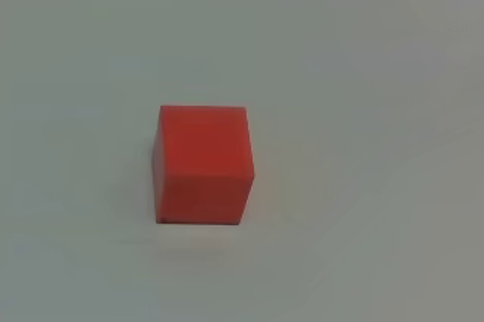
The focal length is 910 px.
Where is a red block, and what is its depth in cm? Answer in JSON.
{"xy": [201, 151], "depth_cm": 37.7}
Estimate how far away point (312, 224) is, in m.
0.410
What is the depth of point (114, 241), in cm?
39.7
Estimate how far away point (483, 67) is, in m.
0.483
